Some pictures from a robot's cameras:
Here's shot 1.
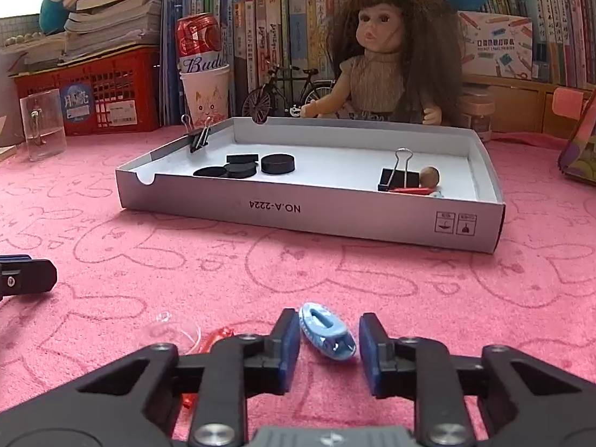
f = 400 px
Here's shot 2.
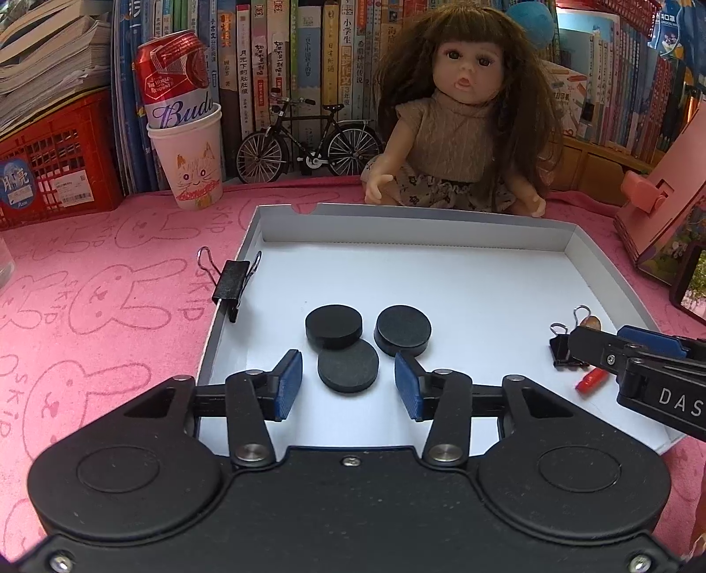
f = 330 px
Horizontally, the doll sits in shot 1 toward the right.
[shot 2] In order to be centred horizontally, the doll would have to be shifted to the left.
